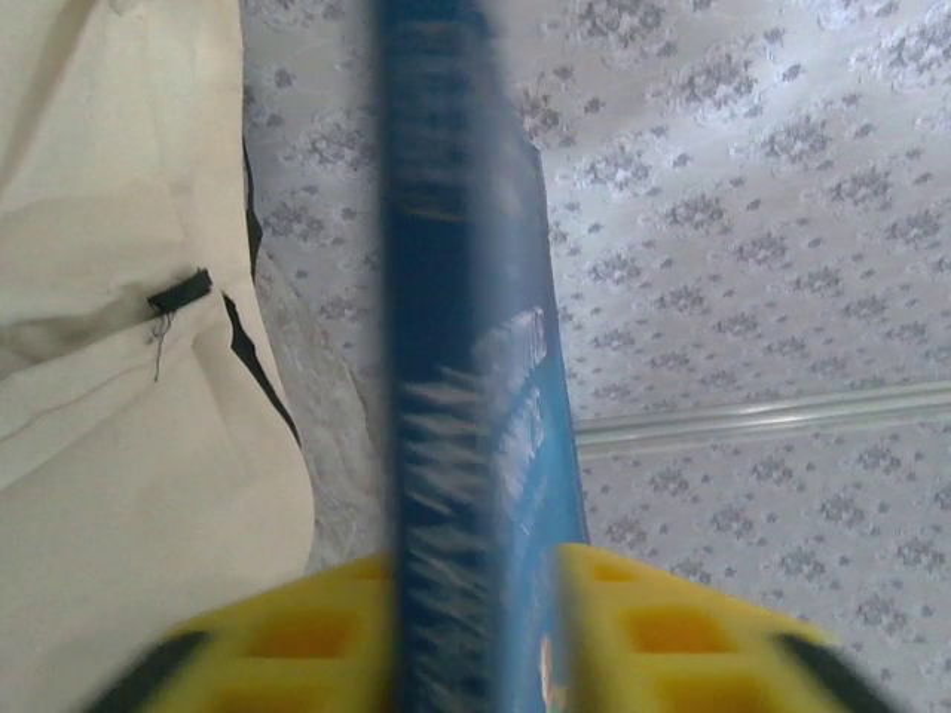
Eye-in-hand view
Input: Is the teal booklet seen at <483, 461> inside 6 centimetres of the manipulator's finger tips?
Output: yes
